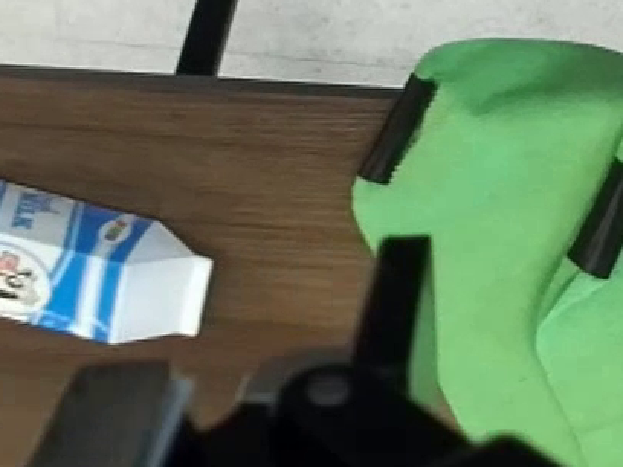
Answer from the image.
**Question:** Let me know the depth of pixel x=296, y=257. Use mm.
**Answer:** 498 mm

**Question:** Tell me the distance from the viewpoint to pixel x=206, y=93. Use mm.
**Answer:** 482 mm

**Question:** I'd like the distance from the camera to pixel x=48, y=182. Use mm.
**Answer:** 512 mm

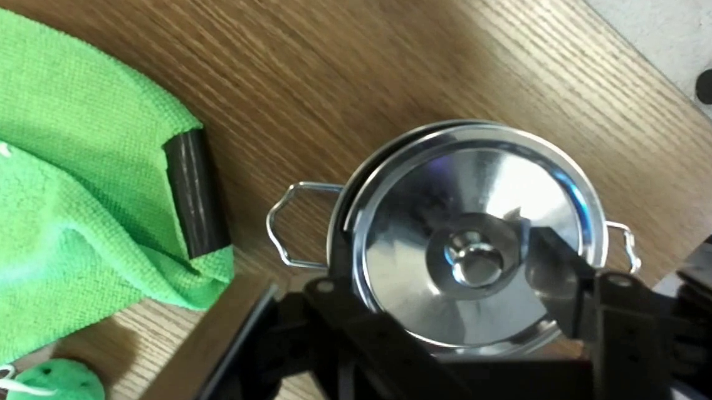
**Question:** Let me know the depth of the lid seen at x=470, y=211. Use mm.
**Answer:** 172 mm

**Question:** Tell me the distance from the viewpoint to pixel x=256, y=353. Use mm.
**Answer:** 107 mm

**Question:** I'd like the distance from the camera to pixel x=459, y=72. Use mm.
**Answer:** 191 mm

